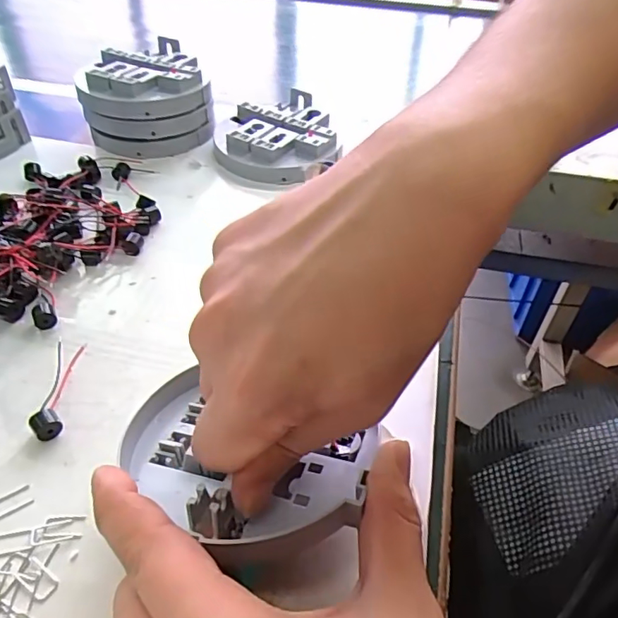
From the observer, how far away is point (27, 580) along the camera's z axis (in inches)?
7.91

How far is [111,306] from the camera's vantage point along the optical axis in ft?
1.001

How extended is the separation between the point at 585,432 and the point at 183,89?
1.241ft

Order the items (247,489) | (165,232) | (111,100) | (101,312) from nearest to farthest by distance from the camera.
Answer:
(247,489) → (101,312) → (165,232) → (111,100)

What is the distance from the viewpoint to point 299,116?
1.428ft

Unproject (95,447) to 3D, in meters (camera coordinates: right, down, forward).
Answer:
(-0.098, 0.064, 0.243)

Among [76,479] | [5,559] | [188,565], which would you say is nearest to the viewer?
[188,565]

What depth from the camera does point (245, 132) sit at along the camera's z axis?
418mm

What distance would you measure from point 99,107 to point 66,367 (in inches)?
8.78

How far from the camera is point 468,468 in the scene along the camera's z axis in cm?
36.6

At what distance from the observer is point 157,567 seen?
0.153 m

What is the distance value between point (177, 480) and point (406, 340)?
112mm

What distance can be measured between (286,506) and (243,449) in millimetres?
38

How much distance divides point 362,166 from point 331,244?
31 millimetres

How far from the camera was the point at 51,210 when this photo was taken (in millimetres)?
348

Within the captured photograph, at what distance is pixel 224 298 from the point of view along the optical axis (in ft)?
0.559

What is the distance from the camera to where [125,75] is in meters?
0.397

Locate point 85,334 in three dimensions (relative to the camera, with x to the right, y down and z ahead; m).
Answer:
(-0.123, 0.014, 0.291)

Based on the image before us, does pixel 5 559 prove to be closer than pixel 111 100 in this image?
Yes

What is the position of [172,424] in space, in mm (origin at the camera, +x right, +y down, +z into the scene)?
(-61, 52, 238)

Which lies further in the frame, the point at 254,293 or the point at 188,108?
the point at 188,108

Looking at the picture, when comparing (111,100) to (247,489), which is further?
(111,100)

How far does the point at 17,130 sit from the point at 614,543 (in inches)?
20.03
